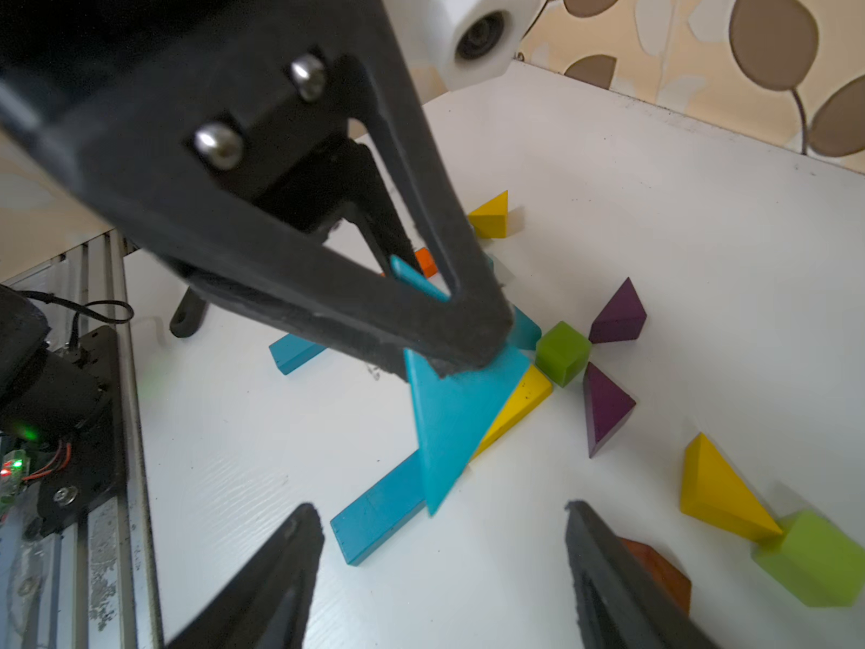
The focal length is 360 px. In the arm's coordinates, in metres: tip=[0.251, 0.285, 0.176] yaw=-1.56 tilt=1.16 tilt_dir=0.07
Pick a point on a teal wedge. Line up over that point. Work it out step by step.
Teal wedge: at (460, 415)
Where the gripper would land: (438, 525)
Gap right in the image ≈ 0.009 m
Gap up in the image ≈ 0.018 m
Image right, in the arm's axes = (cos(yaw), sin(yaw)) = (cos(-1.56), sin(-1.56)) = (0.011, -1.000)
Image up, in the arm's axes = (-sin(yaw), cos(yaw)) = (1.000, 0.011)
Move = gap right × image right + gap up × image up = 0.009 × (0.011, -1.000) + 0.018 × (1.000, 0.011) = (0.018, -0.009) m
New position = tip + move = (0.251, 0.285) + (0.018, -0.009) = (0.269, 0.276) m
Length of the move = √(0.018² + (-0.009)²) = 0.02012 m
Lined up before the move (within 0.02 m)? 0.02012 ≥ 0.02, so no
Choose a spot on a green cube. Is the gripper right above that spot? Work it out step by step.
Green cube: at (562, 353)
Where the gripper would land: (438, 525)
Gap right in the image ≈ 0.074 m
Gap up in the image ≈ 0.136 m
Image right, in the arm's axes = (cos(yaw), sin(yaw)) = (cos(-1.56), sin(-1.56)) = (0.011, -1.000)
Image up, in the arm's axes = (-sin(yaw), cos(yaw)) = (1.000, 0.011)
Move = gap right × image right + gap up × image up = 0.074 × (0.011, -1.000) + 0.136 × (1.000, 0.011) = (0.137, -0.073) m
New position = tip + move = (0.251, 0.285) + (0.137, -0.073) = (0.388, 0.212) m
Length of the move = √(0.137² + (-0.073)²) = 0.155 m
Lined up (within 0.02 m)? 0.155 ≥ 0.02, so no
